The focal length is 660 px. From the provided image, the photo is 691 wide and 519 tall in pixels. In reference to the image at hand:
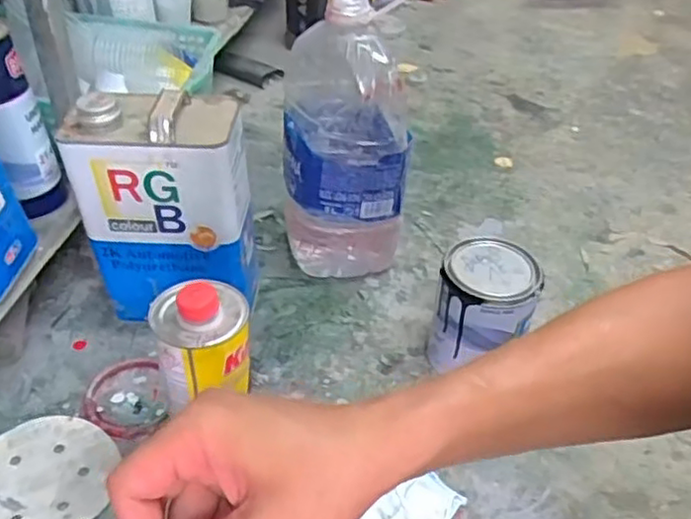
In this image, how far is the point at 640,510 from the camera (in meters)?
0.615

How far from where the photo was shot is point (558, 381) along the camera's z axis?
0.312m

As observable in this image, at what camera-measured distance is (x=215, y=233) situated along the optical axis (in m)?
0.701

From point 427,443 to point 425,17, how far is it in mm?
1373

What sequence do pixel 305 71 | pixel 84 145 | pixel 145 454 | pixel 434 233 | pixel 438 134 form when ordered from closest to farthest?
1. pixel 145 454
2. pixel 84 145
3. pixel 305 71
4. pixel 434 233
5. pixel 438 134

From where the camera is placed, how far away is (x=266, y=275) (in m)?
0.851

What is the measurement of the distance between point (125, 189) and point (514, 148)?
2.272 ft

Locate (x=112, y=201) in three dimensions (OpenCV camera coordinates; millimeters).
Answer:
(-233, -57, 676)

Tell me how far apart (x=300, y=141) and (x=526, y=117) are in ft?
1.991

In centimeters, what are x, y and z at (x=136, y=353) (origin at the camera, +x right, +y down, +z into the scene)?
(-23.6, 10.7, 75.2)

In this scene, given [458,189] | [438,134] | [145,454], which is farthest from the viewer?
[438,134]

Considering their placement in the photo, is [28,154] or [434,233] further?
[434,233]

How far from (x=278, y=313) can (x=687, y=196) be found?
0.678m

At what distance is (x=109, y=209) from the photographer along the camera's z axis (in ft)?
2.237

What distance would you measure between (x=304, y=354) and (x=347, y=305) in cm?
9.7

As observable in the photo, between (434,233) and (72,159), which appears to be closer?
(72,159)

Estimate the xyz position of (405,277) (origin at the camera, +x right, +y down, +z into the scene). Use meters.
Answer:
(0.079, 0.024, 0.865)

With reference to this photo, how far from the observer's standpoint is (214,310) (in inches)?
22.01

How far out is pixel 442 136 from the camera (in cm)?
115.5

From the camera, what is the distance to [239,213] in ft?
2.301

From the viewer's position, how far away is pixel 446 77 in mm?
1333

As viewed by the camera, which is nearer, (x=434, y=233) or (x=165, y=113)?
(x=165, y=113)

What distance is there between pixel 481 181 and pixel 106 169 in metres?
0.593
